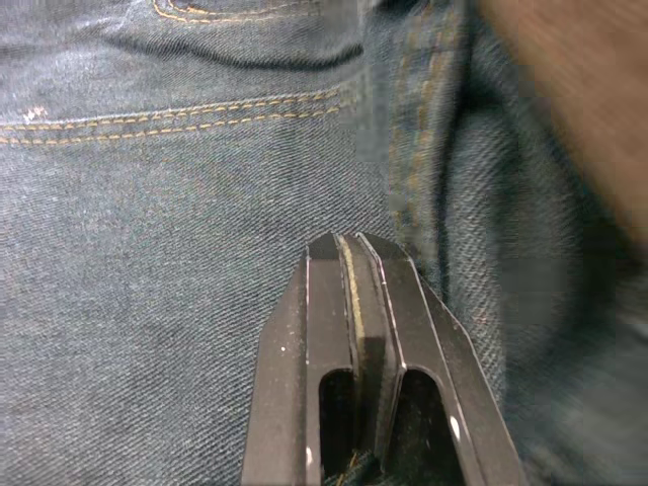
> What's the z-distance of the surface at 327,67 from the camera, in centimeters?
approximately 13.1 centimeters
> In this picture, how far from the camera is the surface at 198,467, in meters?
approximately 0.079 meters
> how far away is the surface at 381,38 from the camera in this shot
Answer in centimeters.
approximately 10.4 centimeters
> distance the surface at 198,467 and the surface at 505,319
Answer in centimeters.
approximately 6.8 centimeters
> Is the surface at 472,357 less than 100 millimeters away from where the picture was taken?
yes
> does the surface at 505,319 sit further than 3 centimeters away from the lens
yes
